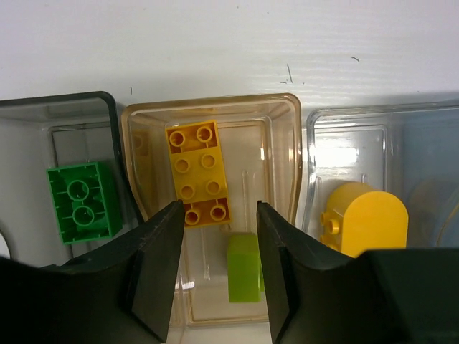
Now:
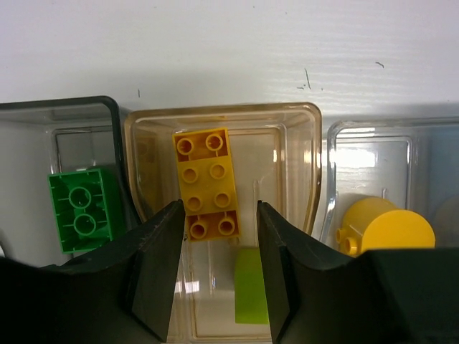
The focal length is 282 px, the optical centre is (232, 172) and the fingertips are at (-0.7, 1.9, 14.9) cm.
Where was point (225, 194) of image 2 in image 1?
[216, 182]
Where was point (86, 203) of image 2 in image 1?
[84, 196]
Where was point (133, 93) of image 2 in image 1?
[126, 91]
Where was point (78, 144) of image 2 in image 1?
[74, 140]
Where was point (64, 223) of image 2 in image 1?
[63, 216]
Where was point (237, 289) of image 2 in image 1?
[230, 274]
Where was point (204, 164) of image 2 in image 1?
[195, 155]
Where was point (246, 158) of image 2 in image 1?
[234, 149]
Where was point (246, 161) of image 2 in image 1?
[234, 151]
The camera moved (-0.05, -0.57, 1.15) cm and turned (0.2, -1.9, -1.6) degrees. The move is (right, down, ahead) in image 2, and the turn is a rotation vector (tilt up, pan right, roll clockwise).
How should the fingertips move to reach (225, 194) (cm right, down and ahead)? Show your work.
Match in image 1: (216, 182)
Lens distortion: small
Without the rotation = (216, 182) rotated by (-0.2, 1.9, 1.6) degrees = (225, 183)
Parallax in y = 183 - 194 = -11 px
Pixels from centre = 183 - 172 = 11 px
Depth = (focal length × move down - pixels from centre × move ahead) / parallax = (282 × (-0.57) - 11 × 1.15) / (-11) = (-160.74 - 12.65) / (-11) = -173.39 / (-11) = 15.8 cm
Right of the camera = (x - centre x) × depth / focal length = (225 - 232) × 15.8 / 282 = -0.4 cm
Down from the camera = (y - centre y) × depth / focal length = (194 - 172) × 15.8 / 282 = 1.2 cm
Offset = (right, down, depth) - fingertips = (-0.4, 1.2, 15.8) - (-0.7, 1.9, 14.9) = (0.3, -0.7, 0.9) cm
Is that point where the fingertips would close? maybe
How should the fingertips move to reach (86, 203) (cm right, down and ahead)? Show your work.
Match in image 1: (84, 196)
Lens distortion: small, but the shift is too small to rely on once the turn is undone
Estimated depth ≈ 16.4 cm
Right of the camera = (x - centre x) × depth / focal length = (86 - 232) × 16.4 / 282 = -8.5 cm
Down from the camera = (y - centre y) × depth / focal length = (203 - 172) × 16.4 / 282 = 1.8 cm
Offset = (right, down, depth) - fingertips = (-8.5, 1.8, 16.4) - (-0.7, 1.9, 14.9) = (-7.8, -0.1, 1.5) cm
Is that point where the fingertips would close? no
